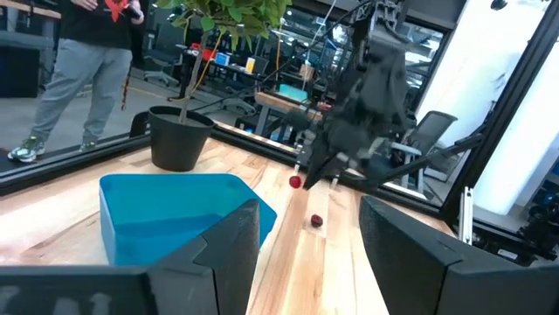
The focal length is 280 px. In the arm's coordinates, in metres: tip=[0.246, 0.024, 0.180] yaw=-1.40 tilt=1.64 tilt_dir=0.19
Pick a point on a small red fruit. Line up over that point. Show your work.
Small red fruit: pixel (317, 221)
Going straight down, the gripper lands: below the picture
Offset right in the picture ≈ 0.112 m
Offset up in the picture ≈ 0.364 m
Picture right, in the arm's axes = (cos(yaw), sin(yaw)) = (cos(-1.40), sin(-1.40)) = (0.170, -0.985)
Picture up, in the arm's axes = (-sin(yaw), cos(yaw)) = (0.985, 0.170)
Move = offset right × picture right + offset up × picture up = 0.112 × (0.170, -0.985) + 0.364 × (0.985, 0.170) = (0.378, -0.048) m
Goal = tip + move = (0.246, 0.024) + (0.378, -0.048) = (0.624, -0.024) m
Distance to move = √(0.378² + (-0.048)²) = 0.381 m
Lined up to begin with (within 0.02 m)? 0.381 ≥ 0.02, so no
